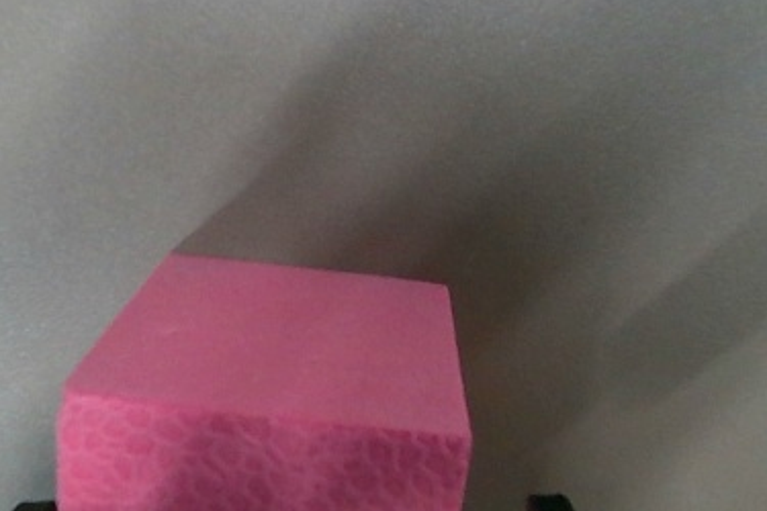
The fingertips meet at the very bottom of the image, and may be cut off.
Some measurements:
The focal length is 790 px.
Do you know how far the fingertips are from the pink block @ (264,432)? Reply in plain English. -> The distance from the fingertips to the pink block @ (264,432) is 2.3 inches.
